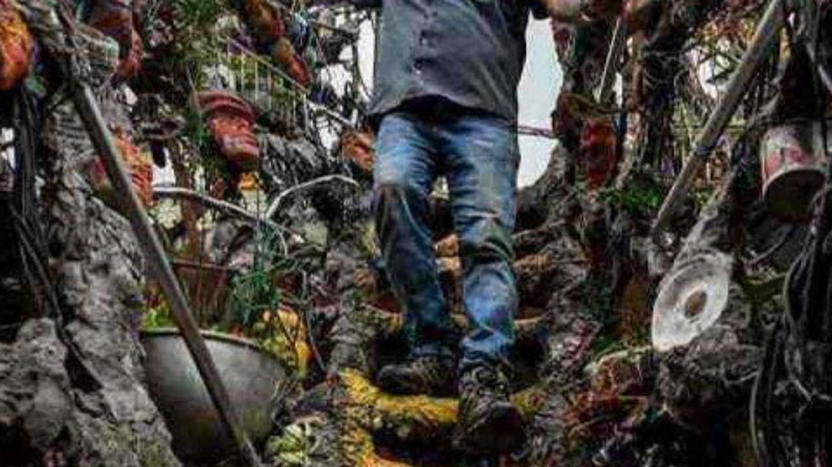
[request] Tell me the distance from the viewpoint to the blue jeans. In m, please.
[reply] Around 3.29 metres.
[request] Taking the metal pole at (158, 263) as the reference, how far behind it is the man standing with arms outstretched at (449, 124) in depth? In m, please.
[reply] Around 1.17 metres.
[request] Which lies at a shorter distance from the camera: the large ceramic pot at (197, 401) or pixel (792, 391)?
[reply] Pixel (792, 391).
